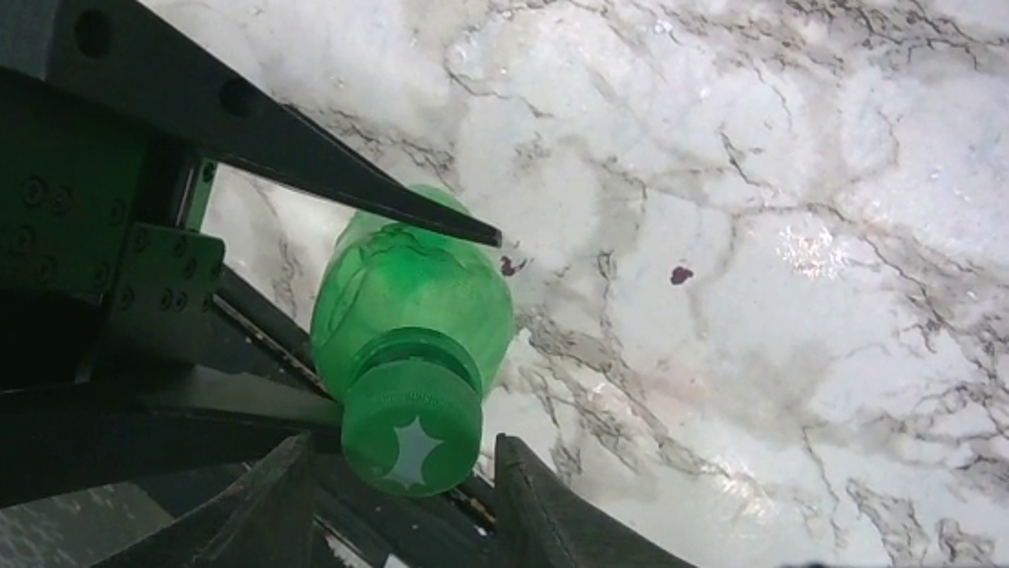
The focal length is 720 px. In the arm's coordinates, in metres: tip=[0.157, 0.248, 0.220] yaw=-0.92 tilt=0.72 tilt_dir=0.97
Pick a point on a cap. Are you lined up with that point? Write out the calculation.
Cap: at (411, 435)
Where the gripper would land if lowered vertically: (402, 451)
Gap right in the picture ≈ 0.003 m
Gap up in the picture ≈ 0.004 m
Picture right, in the arm's axes = (cos(yaw), sin(yaw)) = (cos(-0.92), sin(-0.92)) = (0.606, -0.796)
Picture up, in the arm's axes = (-sin(yaw), cos(yaw)) = (0.796, 0.606)
Move = gap right × picture right + gap up × picture up = 0.003 × (0.606, -0.796) + 0.004 × (0.796, 0.606) = (0.005, 0.000) m
New position = tip + move = (0.157, 0.248) + (0.005, 0.000) = (0.162, 0.248) m
Length of the move = √(0.005² + 0.000²) = 0.005 m
Lined up (within 0.02 m)? 0.005 < 0.02, so yes
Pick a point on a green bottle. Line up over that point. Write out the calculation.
Green bottle: at (415, 315)
Where the gripper would land if lowered vertically: (402, 451)
Gap right in the picture ≈ -0.007 m
Gap up in the picture ≈ 0.024 m
Picture right, in the arm's axes = (cos(yaw), sin(yaw)) = (cos(-0.92), sin(-0.92)) = (0.606, -0.796)
Picture up, in the arm's axes = (-sin(yaw), cos(yaw)) = (0.796, 0.606)
Move = gap right × picture right + gap up × picture up = -0.007 × (0.606, -0.796) + 0.024 × (0.796, 0.606) = (0.015, 0.020) m
New position = tip + move = (0.157, 0.248) + (0.015, 0.020) = (0.172, 0.268) m
Length of the move = √(0.015² + 0.020²) = 0.025 m
Lined up to begin with (within 0.02 m)? 0.025 ≥ 0.02, so no
